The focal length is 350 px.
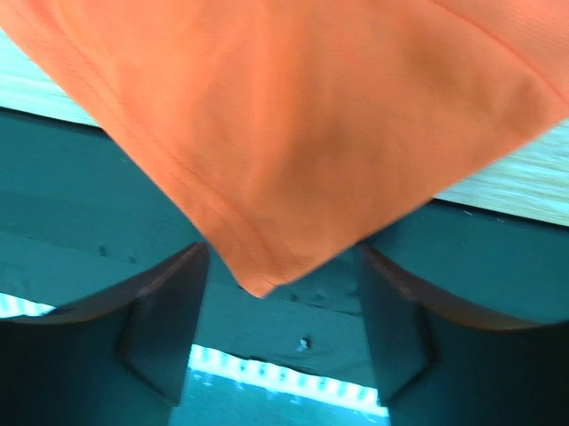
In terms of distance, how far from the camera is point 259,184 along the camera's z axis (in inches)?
5.63

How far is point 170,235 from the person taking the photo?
162 millimetres

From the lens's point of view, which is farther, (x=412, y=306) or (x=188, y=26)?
(x=188, y=26)

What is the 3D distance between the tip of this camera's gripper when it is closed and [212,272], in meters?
0.038

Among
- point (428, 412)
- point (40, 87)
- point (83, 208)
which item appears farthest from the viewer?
point (83, 208)

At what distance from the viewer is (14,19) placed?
13.3cm

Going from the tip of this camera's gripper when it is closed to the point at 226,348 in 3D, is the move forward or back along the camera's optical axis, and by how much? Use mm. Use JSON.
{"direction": "forward", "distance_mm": 37}

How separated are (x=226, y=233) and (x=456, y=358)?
0.110 metres

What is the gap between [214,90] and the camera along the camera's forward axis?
133 mm

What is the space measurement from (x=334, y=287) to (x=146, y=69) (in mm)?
121

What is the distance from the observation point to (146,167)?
14.8 centimetres

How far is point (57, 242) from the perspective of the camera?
0.570 ft

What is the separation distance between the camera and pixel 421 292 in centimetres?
9.3

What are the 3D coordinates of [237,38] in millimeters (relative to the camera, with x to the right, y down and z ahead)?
(-17, -62, 124)

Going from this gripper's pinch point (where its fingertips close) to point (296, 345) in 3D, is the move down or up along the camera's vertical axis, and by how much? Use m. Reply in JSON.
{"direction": "down", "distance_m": 0.050}

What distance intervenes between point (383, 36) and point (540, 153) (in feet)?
0.231

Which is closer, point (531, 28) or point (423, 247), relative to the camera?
point (531, 28)

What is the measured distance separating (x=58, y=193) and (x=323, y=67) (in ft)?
0.438

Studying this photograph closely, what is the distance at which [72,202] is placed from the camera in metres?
0.163

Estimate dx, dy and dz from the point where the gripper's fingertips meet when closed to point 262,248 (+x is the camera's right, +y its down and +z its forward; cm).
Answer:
(-0.7, -0.2, 0.5)

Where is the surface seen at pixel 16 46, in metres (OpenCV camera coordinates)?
(-0.107, -0.066, 0.137)

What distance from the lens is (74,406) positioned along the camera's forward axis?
0.206ft

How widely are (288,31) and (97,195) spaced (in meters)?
0.111

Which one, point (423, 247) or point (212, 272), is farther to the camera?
point (212, 272)

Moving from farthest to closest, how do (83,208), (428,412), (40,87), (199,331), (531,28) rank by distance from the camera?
(199,331) → (83,208) → (40,87) → (531,28) → (428,412)

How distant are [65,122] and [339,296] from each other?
0.144 meters

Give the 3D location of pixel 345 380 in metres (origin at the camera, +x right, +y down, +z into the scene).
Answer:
(0.032, 0.089, 0.184)
